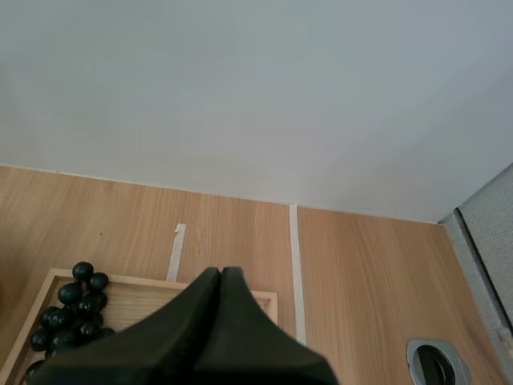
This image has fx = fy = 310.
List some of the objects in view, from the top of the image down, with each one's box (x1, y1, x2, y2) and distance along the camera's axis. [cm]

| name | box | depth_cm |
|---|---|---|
| dark grape bunch | [25, 261, 115, 384] | 30.5 |
| wooden tray | [0, 269, 277, 385] | 35.4 |

